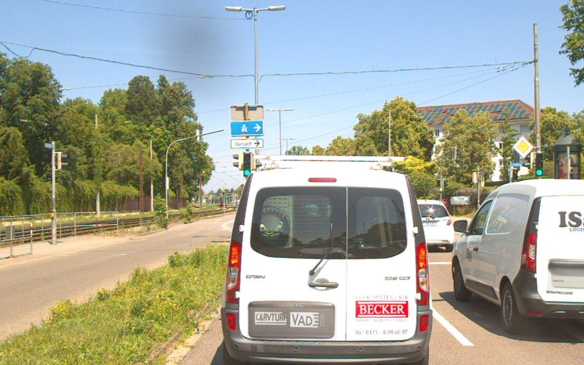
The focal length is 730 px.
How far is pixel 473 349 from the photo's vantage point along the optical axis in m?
7.43

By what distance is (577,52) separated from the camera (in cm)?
4028

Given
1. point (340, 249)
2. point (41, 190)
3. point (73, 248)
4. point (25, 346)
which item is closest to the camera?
point (340, 249)

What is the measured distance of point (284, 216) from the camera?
235 inches

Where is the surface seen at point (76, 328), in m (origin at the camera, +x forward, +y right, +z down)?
(7.48, -2.19, 1.42)

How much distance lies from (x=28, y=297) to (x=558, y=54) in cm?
3557

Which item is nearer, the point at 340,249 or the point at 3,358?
the point at 340,249

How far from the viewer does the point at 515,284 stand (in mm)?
8225

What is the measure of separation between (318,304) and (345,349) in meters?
0.41

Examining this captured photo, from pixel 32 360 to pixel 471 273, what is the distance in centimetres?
643

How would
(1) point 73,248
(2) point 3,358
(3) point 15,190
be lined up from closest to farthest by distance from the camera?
(2) point 3,358, (1) point 73,248, (3) point 15,190

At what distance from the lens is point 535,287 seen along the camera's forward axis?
7841 millimetres

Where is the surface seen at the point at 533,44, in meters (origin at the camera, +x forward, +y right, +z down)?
(40.06, 13.44, -7.30)

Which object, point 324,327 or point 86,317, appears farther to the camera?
point 86,317

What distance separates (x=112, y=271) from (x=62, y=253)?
7341mm

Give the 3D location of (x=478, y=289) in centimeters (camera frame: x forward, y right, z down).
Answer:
(1033, 268, 148)

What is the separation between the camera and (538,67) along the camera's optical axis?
40.0 m

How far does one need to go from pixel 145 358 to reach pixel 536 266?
4.19 m

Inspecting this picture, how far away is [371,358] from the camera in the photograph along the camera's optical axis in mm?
5454

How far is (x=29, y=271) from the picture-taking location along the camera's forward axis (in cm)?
1729

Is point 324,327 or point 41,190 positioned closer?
point 324,327

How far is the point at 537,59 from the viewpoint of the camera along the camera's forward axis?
40.2 meters

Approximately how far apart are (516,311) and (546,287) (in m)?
0.50
